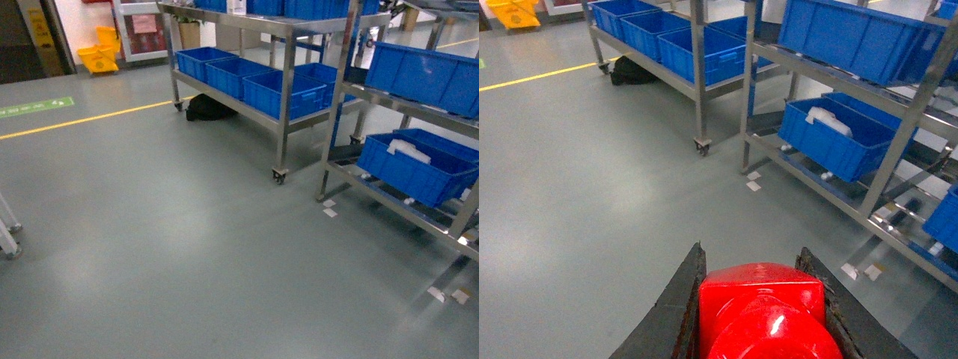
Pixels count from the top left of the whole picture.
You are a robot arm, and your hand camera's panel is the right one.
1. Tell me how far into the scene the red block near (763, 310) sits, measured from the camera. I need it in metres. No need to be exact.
About 0.07 m
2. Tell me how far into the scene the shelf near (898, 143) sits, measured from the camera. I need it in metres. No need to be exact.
About 0.84 m
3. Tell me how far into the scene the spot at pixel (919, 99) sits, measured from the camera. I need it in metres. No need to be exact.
About 0.76 m
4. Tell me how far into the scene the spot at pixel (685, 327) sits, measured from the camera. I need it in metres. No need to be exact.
About 0.07 m
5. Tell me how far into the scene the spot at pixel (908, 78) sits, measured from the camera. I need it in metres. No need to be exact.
About 0.92 m
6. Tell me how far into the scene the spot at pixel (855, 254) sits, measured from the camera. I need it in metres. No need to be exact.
About 1.25 m
